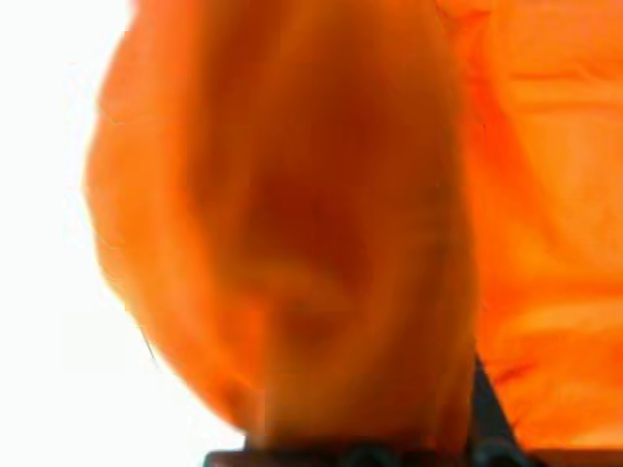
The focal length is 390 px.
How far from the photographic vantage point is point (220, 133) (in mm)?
109

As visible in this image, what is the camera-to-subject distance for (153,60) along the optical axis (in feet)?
0.426

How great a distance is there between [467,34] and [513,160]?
4.5 cm

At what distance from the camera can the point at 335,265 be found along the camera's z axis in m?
0.086

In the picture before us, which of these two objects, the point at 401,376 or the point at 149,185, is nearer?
the point at 401,376

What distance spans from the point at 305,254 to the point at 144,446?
0.821ft

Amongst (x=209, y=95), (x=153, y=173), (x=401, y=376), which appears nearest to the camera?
(x=401, y=376)

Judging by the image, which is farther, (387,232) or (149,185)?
(149,185)

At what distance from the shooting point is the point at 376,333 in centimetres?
7.2

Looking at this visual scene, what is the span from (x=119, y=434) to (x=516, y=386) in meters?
0.270

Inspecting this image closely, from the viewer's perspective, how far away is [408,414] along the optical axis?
0.218ft

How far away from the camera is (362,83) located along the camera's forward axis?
91 millimetres

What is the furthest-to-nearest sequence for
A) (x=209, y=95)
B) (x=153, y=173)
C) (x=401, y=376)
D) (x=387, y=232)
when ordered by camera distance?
(x=153, y=173), (x=209, y=95), (x=387, y=232), (x=401, y=376)

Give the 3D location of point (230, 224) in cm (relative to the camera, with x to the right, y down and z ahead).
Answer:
(-2.1, -0.3, 10.1)

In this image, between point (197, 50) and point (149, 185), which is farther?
point (149, 185)

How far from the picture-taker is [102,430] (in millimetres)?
282

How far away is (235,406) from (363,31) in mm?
105

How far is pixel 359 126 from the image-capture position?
0.093m

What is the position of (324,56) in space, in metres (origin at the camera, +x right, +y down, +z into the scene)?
(0.004, -0.043, 0.092)

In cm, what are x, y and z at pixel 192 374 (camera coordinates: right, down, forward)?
(-3.8, 4.6, 12.5)

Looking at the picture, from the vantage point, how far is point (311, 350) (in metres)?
0.072
